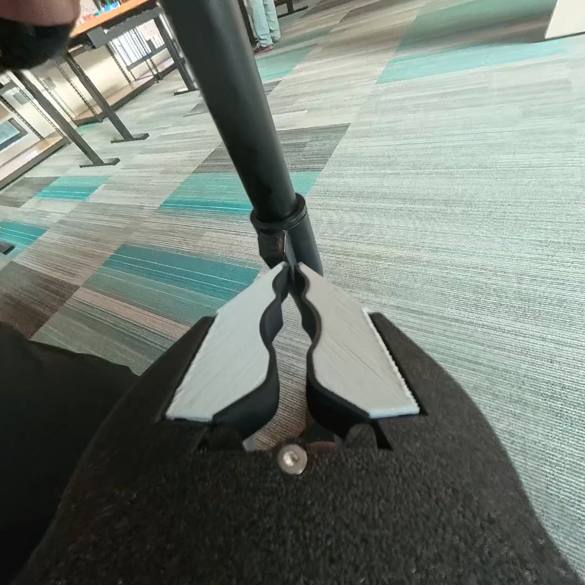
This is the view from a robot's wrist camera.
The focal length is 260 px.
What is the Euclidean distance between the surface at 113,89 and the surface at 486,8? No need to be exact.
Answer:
Looks like 488 cm.
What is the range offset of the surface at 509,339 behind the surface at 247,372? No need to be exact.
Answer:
Around 55 cm, I think.
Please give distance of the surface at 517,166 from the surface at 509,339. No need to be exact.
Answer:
About 70 cm apart.
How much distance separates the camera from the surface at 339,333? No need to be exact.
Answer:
Depth: 9 cm.
